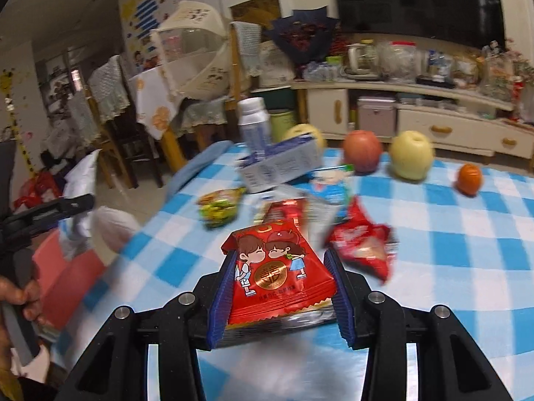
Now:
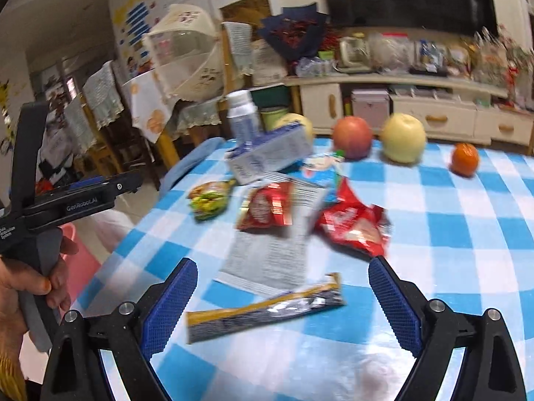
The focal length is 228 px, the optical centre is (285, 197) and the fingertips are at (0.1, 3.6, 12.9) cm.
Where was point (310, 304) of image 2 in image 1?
[320, 317]
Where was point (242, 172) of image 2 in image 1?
[252, 181]
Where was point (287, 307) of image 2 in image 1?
[298, 319]
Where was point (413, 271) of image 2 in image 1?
[414, 287]
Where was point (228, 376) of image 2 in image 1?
[240, 382]
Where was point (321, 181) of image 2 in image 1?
[332, 196]
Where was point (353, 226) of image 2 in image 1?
[362, 243]
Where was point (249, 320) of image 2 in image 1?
[262, 331]
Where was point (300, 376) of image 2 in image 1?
[309, 383]
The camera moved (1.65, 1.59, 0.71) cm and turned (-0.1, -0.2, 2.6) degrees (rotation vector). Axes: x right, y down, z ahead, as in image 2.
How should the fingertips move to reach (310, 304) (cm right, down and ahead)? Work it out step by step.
Same point in image 1: (320, 317)
Lens distortion: too large to triangulate
Depth: about 17.4 cm
Right of the camera: about 2.1 cm
Down from the camera: about 8.9 cm
Offset = (right, down, depth) - fingertips = (2.1, 8.9, 17.4) - (0.1, 3.6, 12.9) = (2.0, 5.3, 4.5) cm
If I closed now, would that point be between the fingertips? no
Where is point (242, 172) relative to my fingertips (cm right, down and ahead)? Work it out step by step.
Same point in image 1: (252, 181)
Lens distortion: too large to triangulate
Depth: about 35.5 cm
Right of the camera = (x - centre x) * depth / focal length = (242 - 285) * 35.5 / 228 = -6.7 cm
Down from the camera = (y - centre y) * depth / focal length = (172 - 197) * 35.5 / 228 = -3.9 cm
Offset = (right, down, depth) - fingertips = (-6.7, -3.9, 35.5) - (0.1, 3.6, 12.9) = (-6.8, -7.5, 22.6) cm
If I closed now, would that point be between the fingertips? no
